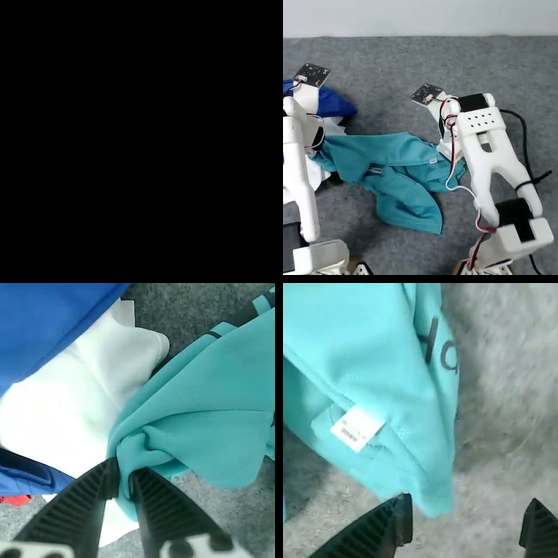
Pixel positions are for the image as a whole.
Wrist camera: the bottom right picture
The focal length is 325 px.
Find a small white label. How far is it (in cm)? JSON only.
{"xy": [350, 429], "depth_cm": 14.7}
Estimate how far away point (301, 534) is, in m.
0.21
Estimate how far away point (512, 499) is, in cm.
19.8
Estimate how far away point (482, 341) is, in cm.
16.0
